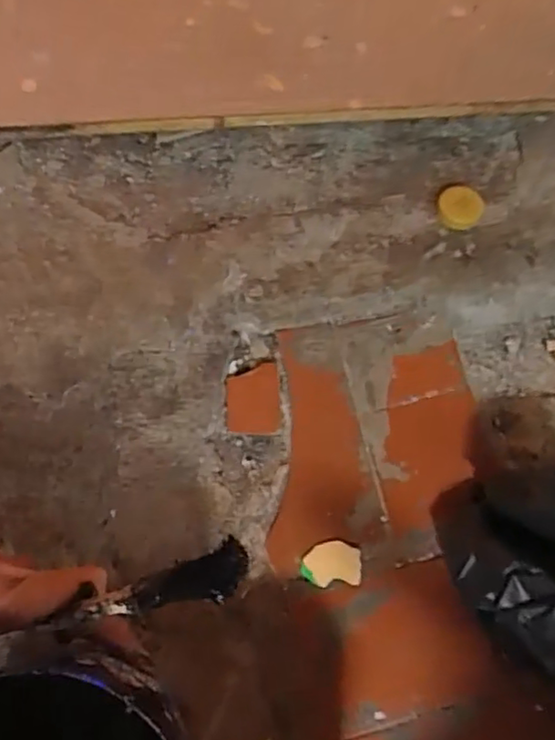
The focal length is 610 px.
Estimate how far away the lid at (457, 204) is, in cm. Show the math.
Edge pixels: (436, 207), (485, 207)
Real span ≈ 4.4 cm
Span in pixels = 485 − 436 = 49 px
Distance = focal length × real span ÷ span in pixels = 610 × 4.4 ÷ 49 = 54.8 cm
